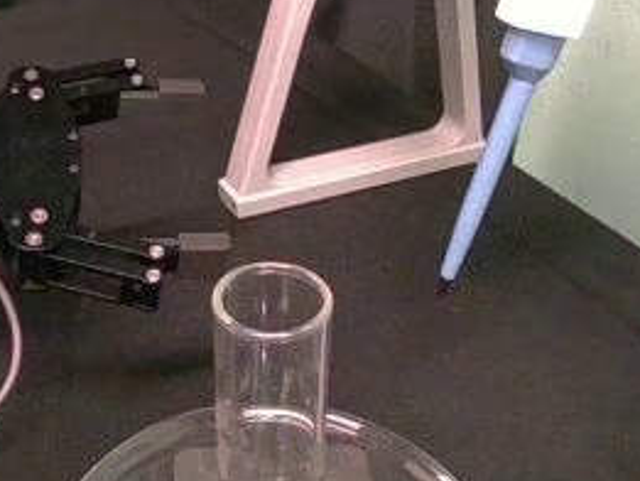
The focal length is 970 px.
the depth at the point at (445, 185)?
Around 56.2 centimetres.
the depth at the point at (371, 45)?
Around 88.0 centimetres.
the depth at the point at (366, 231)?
Around 51.7 centimetres.
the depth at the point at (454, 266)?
Around 38.6 centimetres.
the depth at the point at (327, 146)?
Around 58.9 centimetres.
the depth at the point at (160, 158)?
Around 56.3 centimetres.
